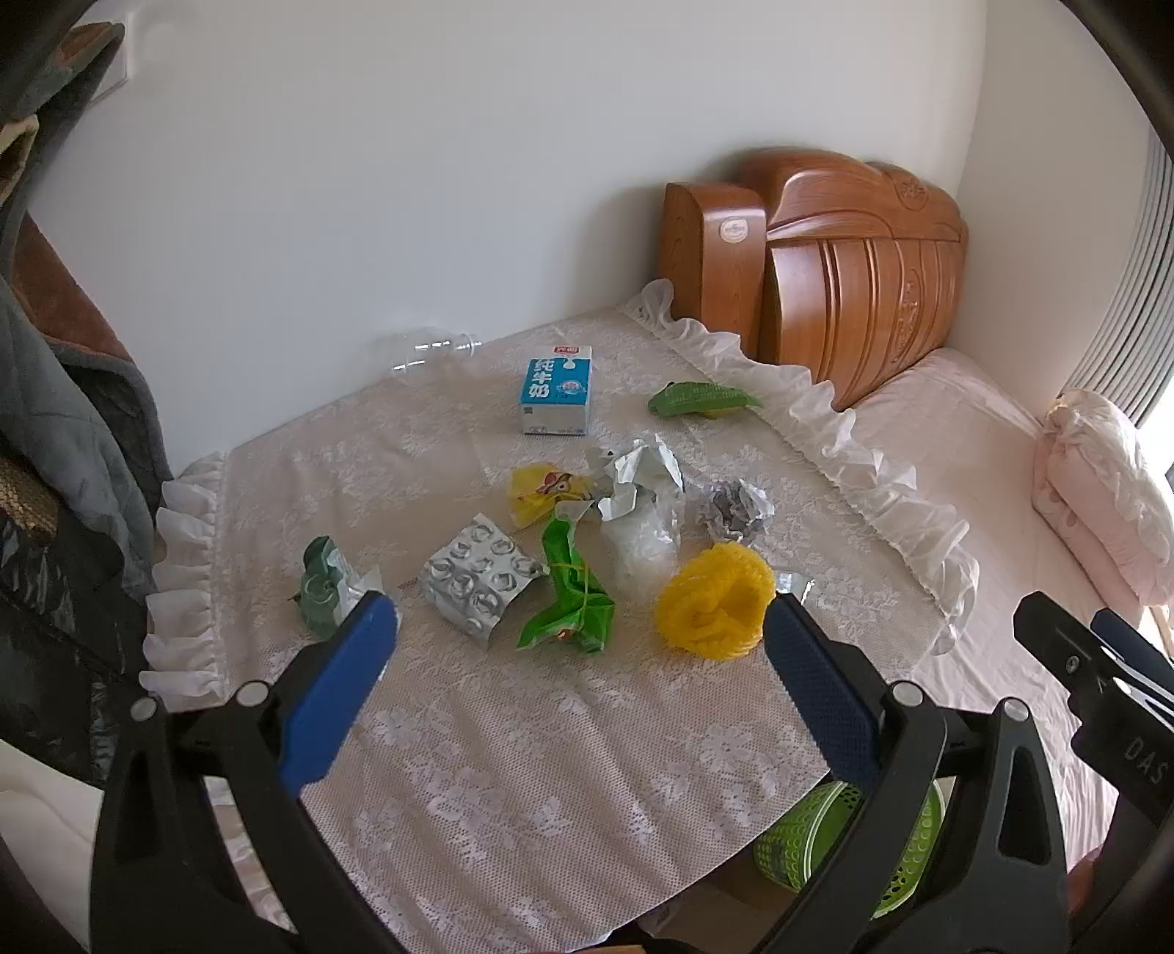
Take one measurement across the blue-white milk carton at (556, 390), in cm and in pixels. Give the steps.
Actual size ≈ 6.5 cm
Edge pixels: (522, 389), (589, 391)
Size in the image = √((589 − 522)² + (391 − 389)²) = 67 px
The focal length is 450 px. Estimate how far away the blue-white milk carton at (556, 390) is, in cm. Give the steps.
Distance from the camera = focal length × actual size / size in the image = 450 × 6.5 / 67 = 43.7 cm
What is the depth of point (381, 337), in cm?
48.3
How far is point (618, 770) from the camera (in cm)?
24.6
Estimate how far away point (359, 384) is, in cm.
50.2
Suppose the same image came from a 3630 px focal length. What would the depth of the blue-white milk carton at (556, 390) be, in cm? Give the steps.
Distance from the camera = focal length × actual size / size in the image = 3630 × 6.5 / 67 = 352.2 cm
